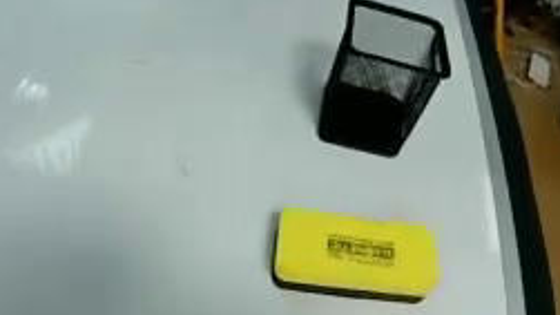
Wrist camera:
Reading the photo row by row from the top, which of the eraser or the cup would you reach first? the cup
Imagine arms parked at each side of the frame. Which arm, left or right, would need to stretch more to reach the cup? left
Ranking the objects by how close they appear to the image's bottom edge, closest first, does the eraser rank above the cup? yes
